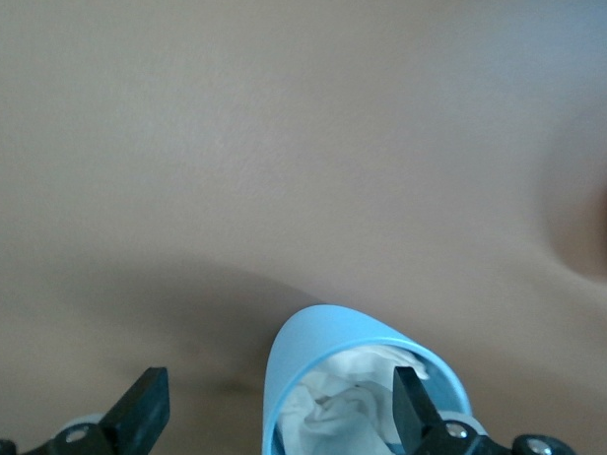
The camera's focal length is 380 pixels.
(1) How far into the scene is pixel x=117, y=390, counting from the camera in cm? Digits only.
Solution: 22.3
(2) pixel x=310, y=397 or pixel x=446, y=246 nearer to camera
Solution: pixel x=310, y=397
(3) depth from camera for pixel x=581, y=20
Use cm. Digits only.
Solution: 25.9
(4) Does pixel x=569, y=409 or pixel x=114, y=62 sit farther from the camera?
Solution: pixel x=569, y=409
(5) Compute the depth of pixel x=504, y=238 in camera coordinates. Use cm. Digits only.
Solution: 25.6
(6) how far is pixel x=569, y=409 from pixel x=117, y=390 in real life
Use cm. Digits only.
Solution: 30.4
